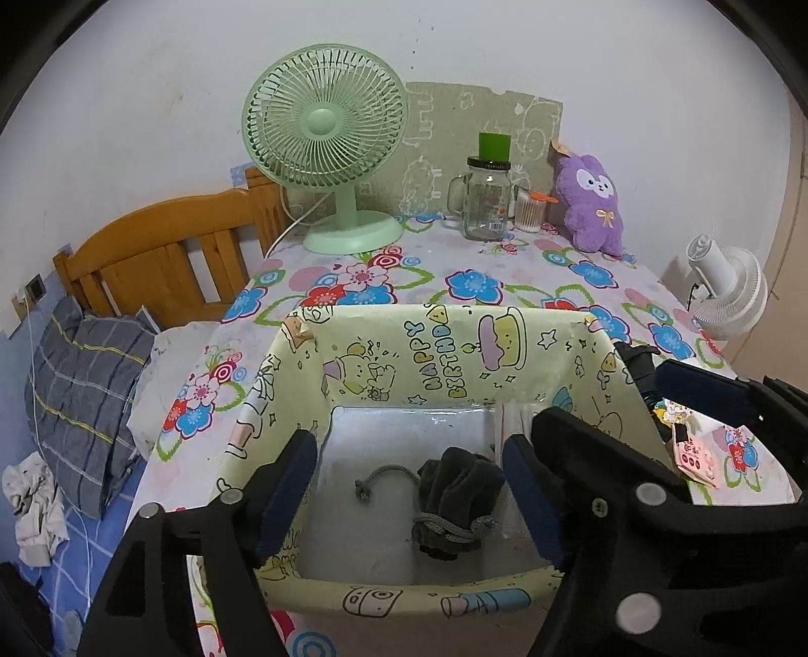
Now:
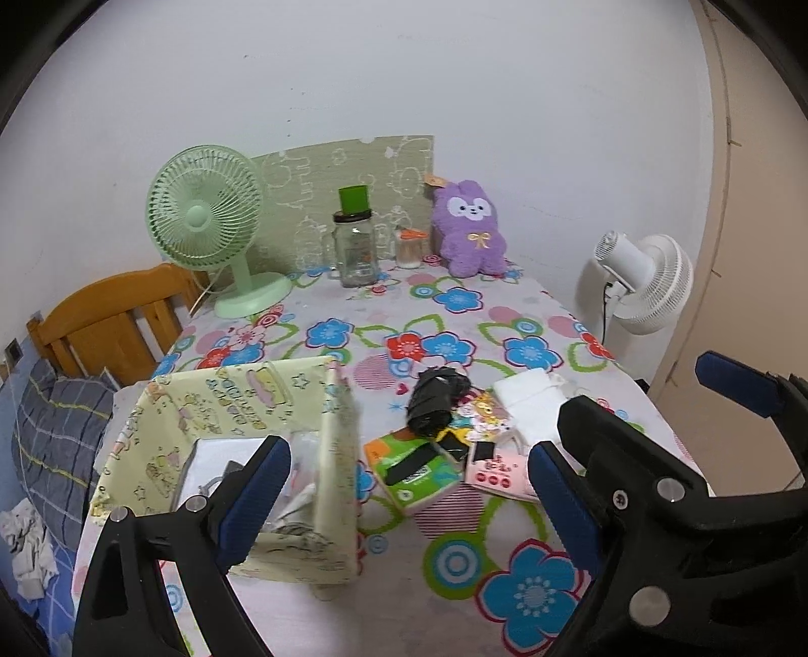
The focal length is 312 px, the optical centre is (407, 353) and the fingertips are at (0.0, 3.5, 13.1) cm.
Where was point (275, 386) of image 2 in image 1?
[513, 342]
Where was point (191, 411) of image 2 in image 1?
[350, 366]
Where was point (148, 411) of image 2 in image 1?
[287, 365]
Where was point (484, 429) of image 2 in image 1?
[673, 411]
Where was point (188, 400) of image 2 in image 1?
[353, 349]
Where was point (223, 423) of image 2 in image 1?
[399, 386]
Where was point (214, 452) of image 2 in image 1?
[365, 426]
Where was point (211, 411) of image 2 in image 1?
[390, 368]
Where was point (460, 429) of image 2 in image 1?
[659, 409]
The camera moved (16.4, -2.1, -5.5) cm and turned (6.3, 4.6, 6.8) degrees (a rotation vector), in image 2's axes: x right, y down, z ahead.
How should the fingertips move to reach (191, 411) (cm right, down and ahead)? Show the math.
Match in image 1: (350, 366)
Lens distortion: too large to triangulate
Estimated depth ≈ 25.5 cm
Right of the camera ≈ -21.7 cm
Down from the camera ≈ 5.8 cm
Offset = (right, down, depth) − fingertips = (-21.7, 5.8, 25.5) − (0.0, 3.5, 13.1) = (-21.7, 2.3, 12.4) cm
If I closed now, would that point be between the fingertips? no
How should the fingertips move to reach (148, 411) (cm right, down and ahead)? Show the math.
Match in image 1: (287, 365)
Lens distortion: too large to triangulate
Estimated depth ≈ 21.3 cm
Right of the camera ≈ -24.2 cm
Down from the camera ≈ 5.5 cm
Offset = (right, down, depth) − fingertips = (-24.2, 5.5, 21.3) − (0.0, 3.5, 13.1) = (-24.2, 2.0, 8.2) cm
If I closed now, would that point be between the fingertips? no
